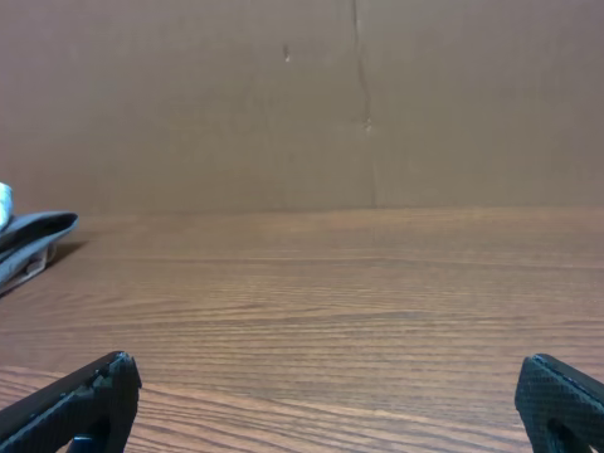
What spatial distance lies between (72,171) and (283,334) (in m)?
0.583

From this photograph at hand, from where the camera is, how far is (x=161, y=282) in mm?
535

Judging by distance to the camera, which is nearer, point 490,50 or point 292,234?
point 490,50

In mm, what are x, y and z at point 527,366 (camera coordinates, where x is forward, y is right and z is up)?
(89, 51, -32)

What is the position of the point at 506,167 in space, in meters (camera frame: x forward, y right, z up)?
(0.552, 0.286, 0.082)

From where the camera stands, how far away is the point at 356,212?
638 mm

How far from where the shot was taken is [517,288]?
40.5cm

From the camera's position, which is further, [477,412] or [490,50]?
[490,50]

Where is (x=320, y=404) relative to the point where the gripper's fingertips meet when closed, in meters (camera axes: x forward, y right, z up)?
(0.225, 0.009, -0.105)

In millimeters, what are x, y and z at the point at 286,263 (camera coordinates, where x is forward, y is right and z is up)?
(528, -19, -48)

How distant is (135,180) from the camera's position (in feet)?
2.431

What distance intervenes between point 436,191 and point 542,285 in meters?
0.229

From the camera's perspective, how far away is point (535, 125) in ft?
1.692

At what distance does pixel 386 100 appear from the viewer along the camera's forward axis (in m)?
0.555

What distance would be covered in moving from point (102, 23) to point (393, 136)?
1.500ft

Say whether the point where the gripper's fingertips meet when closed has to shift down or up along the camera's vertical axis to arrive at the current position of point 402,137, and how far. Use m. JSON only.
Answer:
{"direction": "up", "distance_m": 0.161}

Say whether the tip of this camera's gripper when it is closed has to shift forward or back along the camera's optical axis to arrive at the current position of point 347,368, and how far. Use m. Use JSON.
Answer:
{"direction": "forward", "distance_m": 0.254}

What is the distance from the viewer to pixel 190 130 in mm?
661

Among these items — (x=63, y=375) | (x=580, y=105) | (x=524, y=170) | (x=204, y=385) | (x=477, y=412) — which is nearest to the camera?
(x=477, y=412)

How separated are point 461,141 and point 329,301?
0.979 feet

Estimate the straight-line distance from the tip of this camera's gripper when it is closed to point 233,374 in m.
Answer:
0.295

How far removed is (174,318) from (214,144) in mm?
310

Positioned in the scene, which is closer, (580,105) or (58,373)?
(58,373)

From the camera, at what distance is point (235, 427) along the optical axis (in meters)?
0.314

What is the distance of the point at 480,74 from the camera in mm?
506

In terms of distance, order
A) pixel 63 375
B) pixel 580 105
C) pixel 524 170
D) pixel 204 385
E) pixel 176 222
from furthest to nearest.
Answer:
pixel 176 222 → pixel 524 170 → pixel 580 105 → pixel 63 375 → pixel 204 385

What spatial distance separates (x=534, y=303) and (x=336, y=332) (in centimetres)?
19.4
